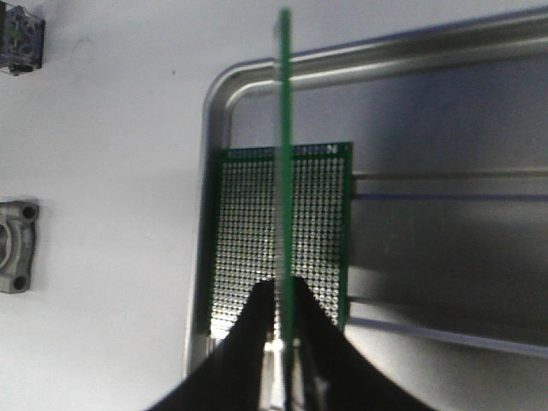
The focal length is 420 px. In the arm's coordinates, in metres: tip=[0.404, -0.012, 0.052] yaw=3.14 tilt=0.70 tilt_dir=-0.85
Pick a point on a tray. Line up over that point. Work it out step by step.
Tray: pixel (445, 60)
Spot straight below the gripper: (328, 297)
Offset right in the image: about 0.045 m
Offset up in the image: about 0.075 m
Image right, in the arm's axes = (cos(yaw), sin(yaw)) = (cos(3.14), sin(3.14)) = (-1.000, 0.002)
Image up, in the arm's axes = (-sin(yaw), cos(yaw)) = (-0.002, -1.000)
Move = offset right * image right + offset up * image up = 0.045 * (-1.000, 0.002) + 0.075 * (-0.002, -1.000) = (-0.045, -0.075) m
Target = tip + move = (0.404, -0.012) + (-0.045, -0.075) = (0.359, -0.087) m
Length of the move = sqrt((-0.045)^2 + (-0.075)^2) = 0.087 m
Lined up before moving (within 0.02 m)? 0.087 >= 0.02, so no
